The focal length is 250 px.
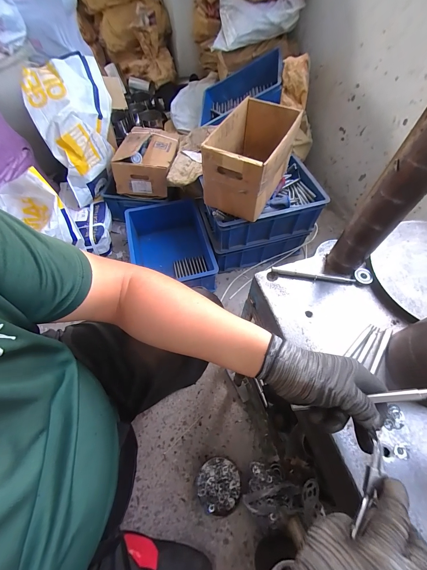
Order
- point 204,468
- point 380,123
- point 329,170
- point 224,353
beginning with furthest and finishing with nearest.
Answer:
point 329,170 → point 380,123 → point 204,468 → point 224,353

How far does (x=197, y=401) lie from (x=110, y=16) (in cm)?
208.0

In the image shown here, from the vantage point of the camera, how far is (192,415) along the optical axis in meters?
0.768

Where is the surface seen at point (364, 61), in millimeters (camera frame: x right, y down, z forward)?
(557, -820, 908)

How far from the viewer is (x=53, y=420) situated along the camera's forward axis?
0.296 metres

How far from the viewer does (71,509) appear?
274mm

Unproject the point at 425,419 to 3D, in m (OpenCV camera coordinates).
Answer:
(0.325, 0.206, 0.377)

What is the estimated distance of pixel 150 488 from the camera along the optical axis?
682 mm

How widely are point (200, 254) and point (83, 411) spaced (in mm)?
826

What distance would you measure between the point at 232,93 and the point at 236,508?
5.406 feet

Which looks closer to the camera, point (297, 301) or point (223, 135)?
point (297, 301)

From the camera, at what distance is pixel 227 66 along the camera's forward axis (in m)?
1.168

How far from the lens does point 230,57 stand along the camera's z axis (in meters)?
1.147

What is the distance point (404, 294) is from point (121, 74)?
191.4 cm

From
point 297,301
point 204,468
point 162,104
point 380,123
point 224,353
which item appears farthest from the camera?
point 162,104

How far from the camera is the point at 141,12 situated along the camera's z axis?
4.415 ft

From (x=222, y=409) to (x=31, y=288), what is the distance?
2.254 ft

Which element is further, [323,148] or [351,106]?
[323,148]

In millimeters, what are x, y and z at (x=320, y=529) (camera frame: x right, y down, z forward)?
(106, 243, 246)

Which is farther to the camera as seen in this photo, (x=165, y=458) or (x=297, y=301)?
(x=165, y=458)

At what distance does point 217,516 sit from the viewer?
62.5 centimetres

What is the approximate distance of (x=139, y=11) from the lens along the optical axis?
1338mm

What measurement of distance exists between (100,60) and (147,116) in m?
0.647
